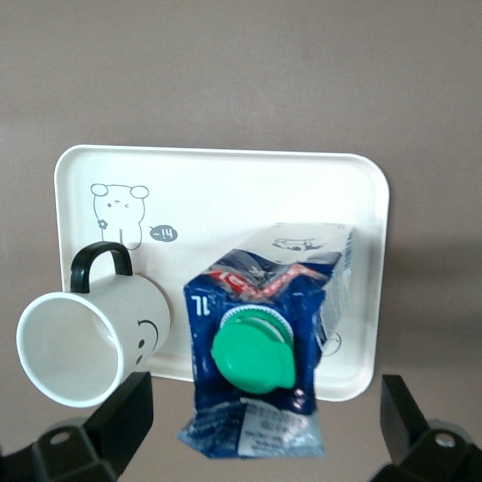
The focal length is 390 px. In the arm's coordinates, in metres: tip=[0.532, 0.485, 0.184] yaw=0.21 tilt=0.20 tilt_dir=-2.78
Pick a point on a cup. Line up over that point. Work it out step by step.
Cup: pixel (87, 336)
Where the gripper would land: (270, 383)
Error right in the picture ≈ -0.211 m
Error up in the picture ≈ -0.052 m (measured in the arm's xy plane; from this camera angle, the point appears above the landing spot)
Picture right, in the arm's axes = (cos(yaw), sin(yaw)) = (cos(0.21), sin(0.21)) = (0.978, 0.208)
Picture up, in the arm's axes = (-sin(yaw), cos(yaw)) = (-0.208, 0.978)
Move = error right * picture right + error up * picture up = -0.211 * (0.978, 0.208) + (-0.052) * (-0.208, 0.978) = (-0.196, -0.095) m
Target = tip + move = (0.532, 0.485) + (-0.196, -0.095) = (0.336, 0.390) m
Distance to move = sqrt((-0.196)^2 + (-0.095)^2) = 0.218 m
Lined up already (within 0.02 m)? 0.218 >= 0.02, so no
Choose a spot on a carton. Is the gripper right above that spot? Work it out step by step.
Carton: pixel (268, 342)
Where the gripper would land: (270, 383)
Error right in the picture ≈ 0.003 m
Error up in the picture ≈ 0.024 m
Picture right, in the arm's axes = (cos(yaw), sin(yaw)) = (cos(0.21), sin(0.21)) = (0.978, 0.208)
Picture up, in the arm's axes = (-sin(yaw), cos(yaw)) = (-0.208, 0.978)
Move = error right * picture right + error up * picture up = 0.003 * (0.978, 0.208) + 0.024 * (-0.208, 0.978) = (-0.002, 0.024) m
Target = tip + move = (0.532, 0.485) + (-0.002, 0.024) = (0.530, 0.509) m
Distance to move = sqrt((-0.002)^2 + 0.024^2) = 0.024 m
Lined up (within 0.02 m)? 0.024 >= 0.02, so no
